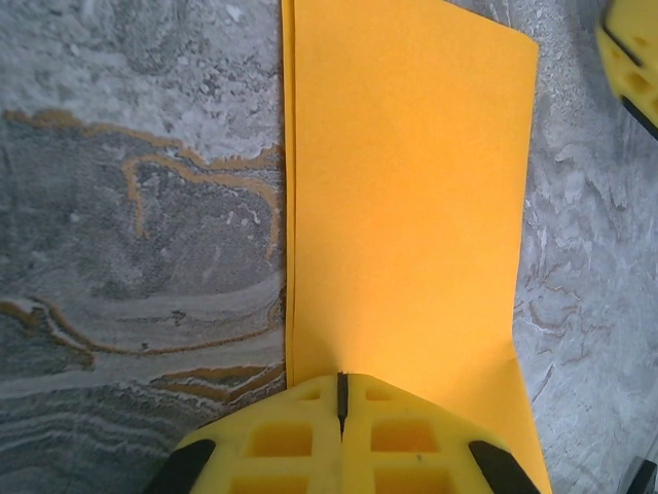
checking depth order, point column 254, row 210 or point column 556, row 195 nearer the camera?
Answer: point column 254, row 210
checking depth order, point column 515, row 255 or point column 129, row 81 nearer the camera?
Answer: point column 129, row 81
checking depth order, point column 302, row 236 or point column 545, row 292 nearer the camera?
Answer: point column 302, row 236
